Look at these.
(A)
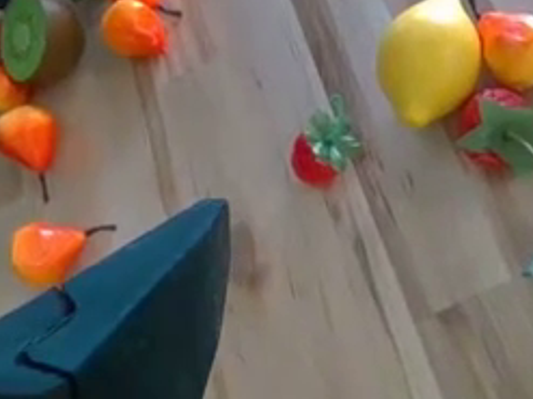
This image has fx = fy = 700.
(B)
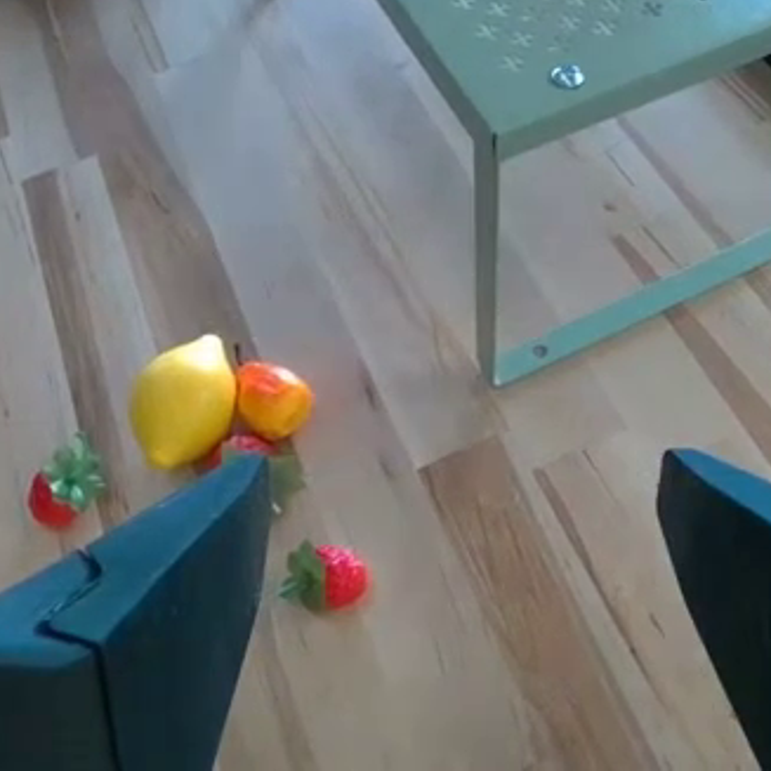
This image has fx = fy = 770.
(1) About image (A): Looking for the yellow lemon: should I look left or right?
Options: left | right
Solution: right
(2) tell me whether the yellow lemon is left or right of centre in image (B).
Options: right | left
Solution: left
